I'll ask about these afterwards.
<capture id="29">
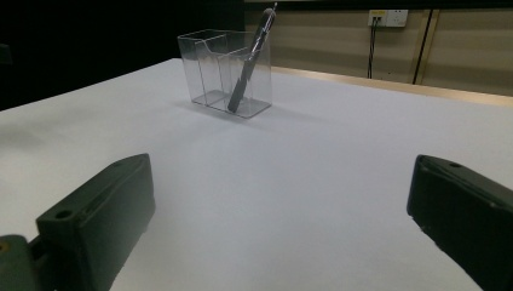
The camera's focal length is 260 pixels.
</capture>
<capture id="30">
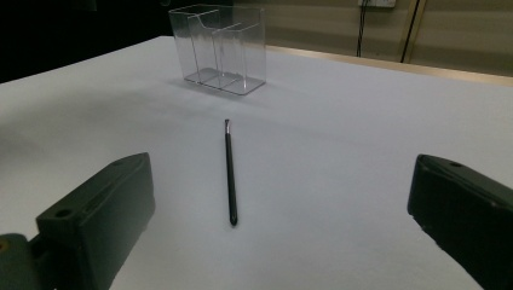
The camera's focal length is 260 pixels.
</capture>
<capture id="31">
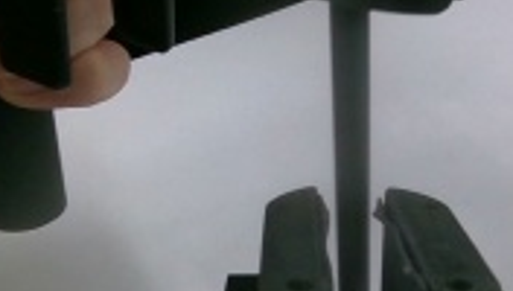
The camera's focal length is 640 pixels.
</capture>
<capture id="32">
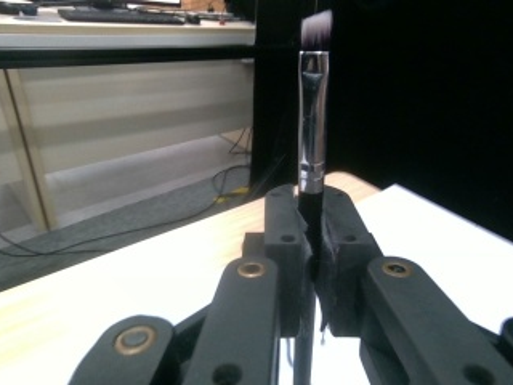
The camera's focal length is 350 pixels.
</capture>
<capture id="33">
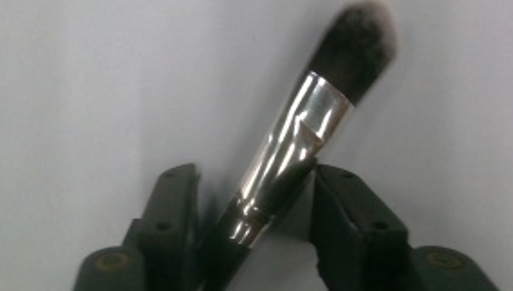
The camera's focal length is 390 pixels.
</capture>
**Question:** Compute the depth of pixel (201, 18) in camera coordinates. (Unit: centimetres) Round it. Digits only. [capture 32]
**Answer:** 156

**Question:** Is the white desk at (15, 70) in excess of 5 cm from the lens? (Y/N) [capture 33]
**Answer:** Y.

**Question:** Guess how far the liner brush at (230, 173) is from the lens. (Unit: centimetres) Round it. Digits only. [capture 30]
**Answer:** 23

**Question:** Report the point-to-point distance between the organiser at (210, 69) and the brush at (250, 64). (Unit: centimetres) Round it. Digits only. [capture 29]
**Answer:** 6

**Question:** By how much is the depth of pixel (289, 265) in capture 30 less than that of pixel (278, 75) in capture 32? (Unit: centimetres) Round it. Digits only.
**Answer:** 107

